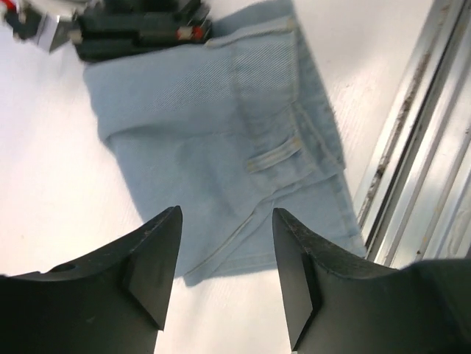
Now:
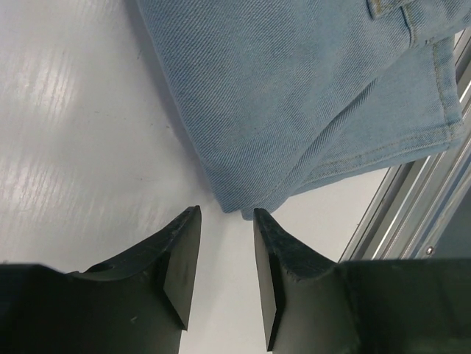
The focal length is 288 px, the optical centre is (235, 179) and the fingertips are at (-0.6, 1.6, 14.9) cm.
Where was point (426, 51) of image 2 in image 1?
[325, 184]
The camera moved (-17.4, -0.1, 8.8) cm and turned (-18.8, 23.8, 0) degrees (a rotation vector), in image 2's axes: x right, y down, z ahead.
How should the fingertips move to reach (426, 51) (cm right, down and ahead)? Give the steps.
Same point in image 1: (325, 184)
Lens distortion: small
Corrected for the turn = (325, 184) rotated by (18.8, -23.8, 0) degrees = (203, 87)
Parallax in x = 203 - 426 = -223 px
Pixels from centre = 203 - 235 = -32 px
Depth = (focal length * move right - pixels from centre * move ahead) / parallax = (288 * (-17.4) - (-32) * 8.8) / (-223) = (-5011.2 - (-281.6)) / (-223) = -4729.6 / (-223) = 21.2 cm
Right of the camera ≈ 14.3 cm
Down from the camera ≈ -9.5 cm
From the fingertips = (right, down, depth) - fingertips = (14.3, -9.5, 21.2) - (-0.6, 1.6, 14.9) = (14.9, -11.1, 6.3) cm
Between the fingers? no
